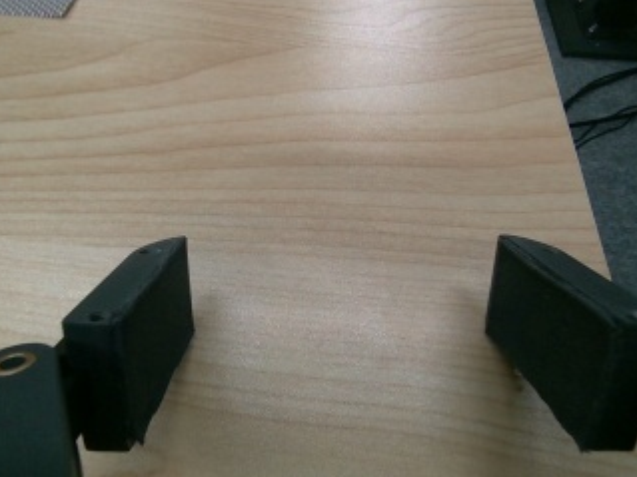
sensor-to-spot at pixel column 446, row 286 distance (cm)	11
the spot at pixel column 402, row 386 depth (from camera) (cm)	10
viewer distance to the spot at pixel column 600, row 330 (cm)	6
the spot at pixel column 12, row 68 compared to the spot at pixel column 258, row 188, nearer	spot at pixel column 258, row 188
